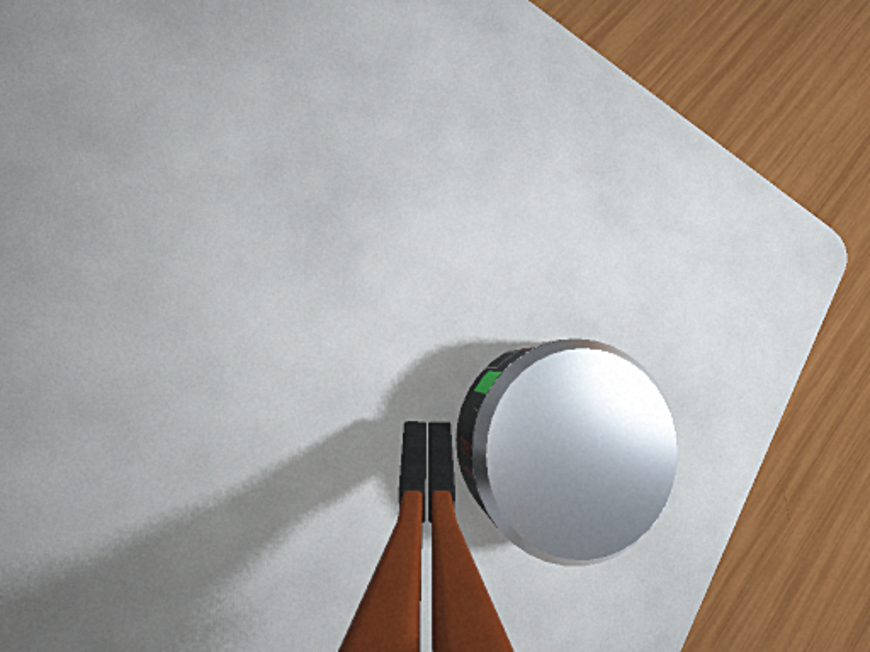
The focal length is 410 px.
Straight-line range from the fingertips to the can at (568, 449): 54 millimeters.
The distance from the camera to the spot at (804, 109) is 233 millimeters.
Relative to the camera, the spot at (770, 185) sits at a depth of 222 millimeters.
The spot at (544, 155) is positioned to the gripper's right.
